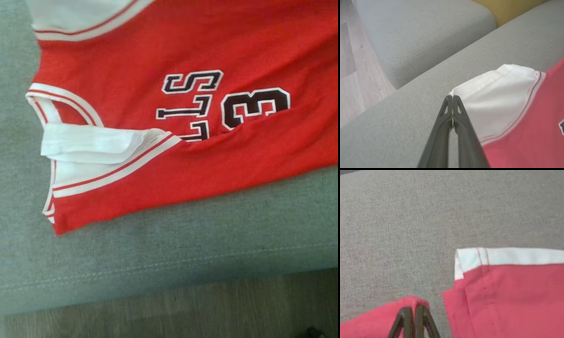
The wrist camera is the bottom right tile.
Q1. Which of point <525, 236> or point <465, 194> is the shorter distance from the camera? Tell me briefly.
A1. Point <525, 236> is closer.

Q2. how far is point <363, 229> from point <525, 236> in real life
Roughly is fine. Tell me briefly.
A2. I'd say 153 mm.

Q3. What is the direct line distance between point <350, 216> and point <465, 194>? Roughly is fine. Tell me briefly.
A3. Around 125 mm.

